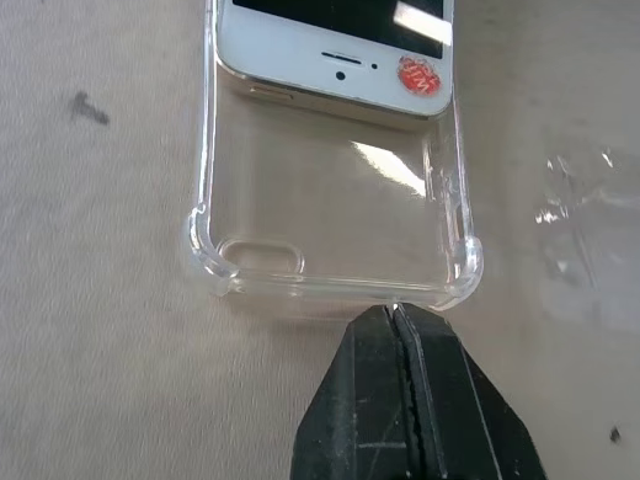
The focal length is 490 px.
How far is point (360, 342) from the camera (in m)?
0.09
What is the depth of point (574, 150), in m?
0.14
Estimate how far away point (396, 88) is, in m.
0.12
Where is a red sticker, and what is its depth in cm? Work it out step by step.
Pixel: (419, 76)
Opposite edges: (400, 60), (433, 93)
Apparent size = sqrt((433 - 400)^2 + (93 - 60)^2) = 47 px
Actual size ≈ 1.2 cm
Distance from the camera = focal length * actual size / apparent size = 490 * 1.2 / 47 = 12.5 cm
